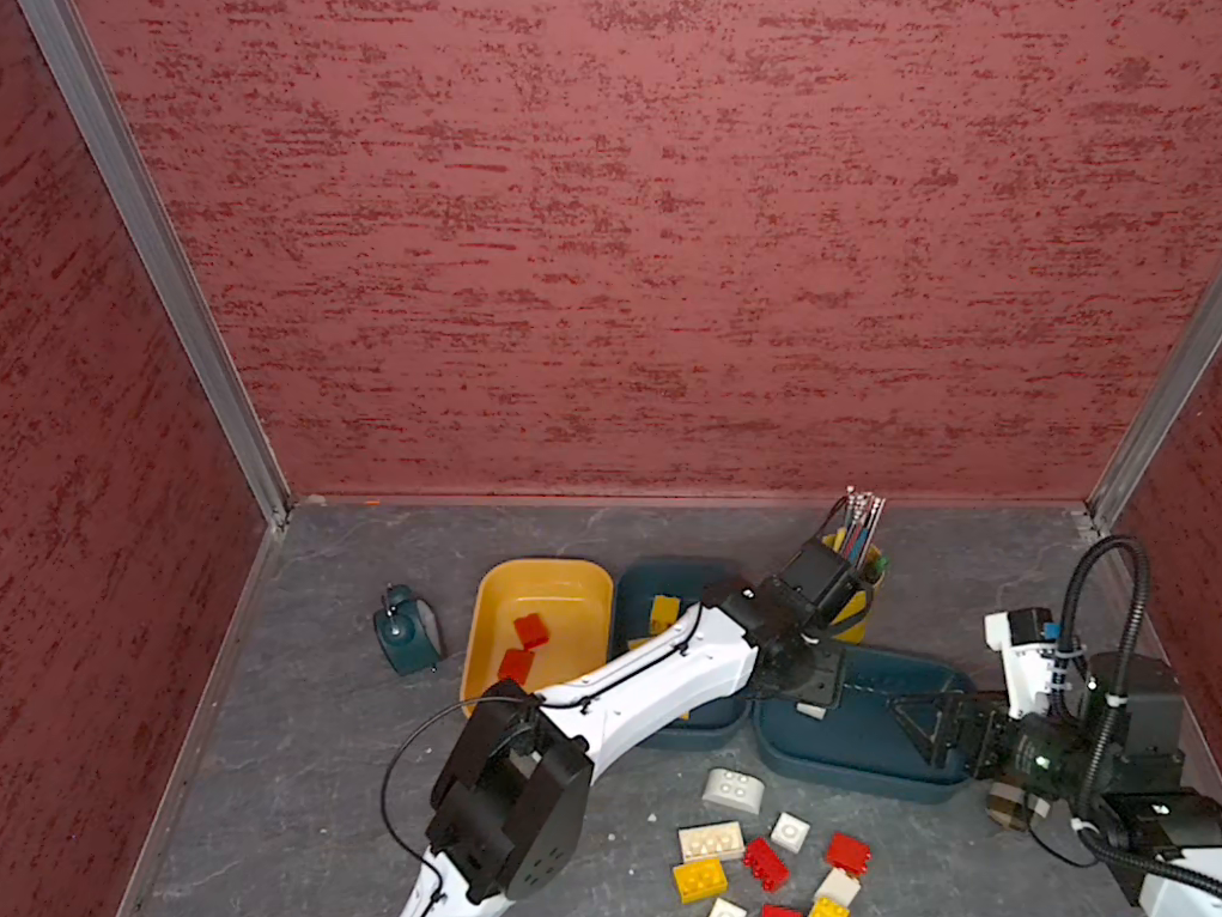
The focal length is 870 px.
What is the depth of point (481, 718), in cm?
58.1
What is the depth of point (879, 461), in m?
1.226
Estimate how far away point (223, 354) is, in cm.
108.7
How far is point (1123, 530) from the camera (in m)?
1.272
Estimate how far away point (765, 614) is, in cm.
69.6
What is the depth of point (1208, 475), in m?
1.074
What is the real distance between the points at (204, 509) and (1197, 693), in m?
1.272
